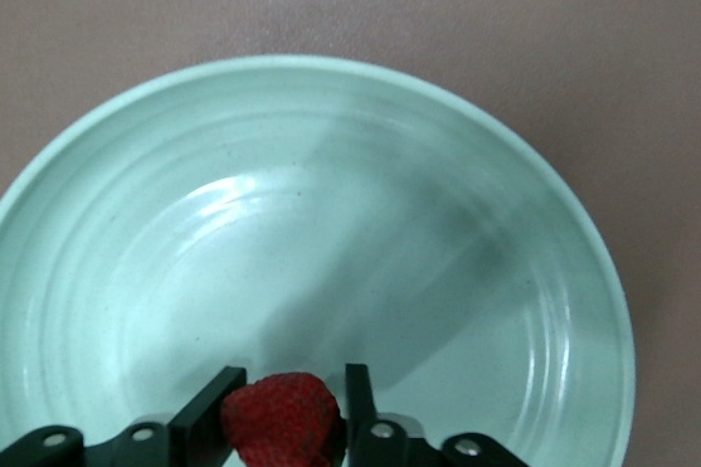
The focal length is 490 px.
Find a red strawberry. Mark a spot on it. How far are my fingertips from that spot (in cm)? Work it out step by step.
Where the fingertips would meet: pixel (290, 391), depth ~ 16.4 cm
Red strawberry: pixel (281, 428), depth ~ 12.4 cm
Forward = object depth - fingertip depth = 12.4 - 16.4 = -4.0 cm
Right of the fingertips ~ 0.0 cm
Down from the fingertips ~ -0.6 cm
Straight-line distance = sqrt(forward**2 + right**2 + down**2) = sqrt((-4.0)**2 + 0.0**2 + (-0.6)**2) = 4.0 cm
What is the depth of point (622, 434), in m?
0.142
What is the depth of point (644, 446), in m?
0.167
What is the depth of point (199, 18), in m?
0.148
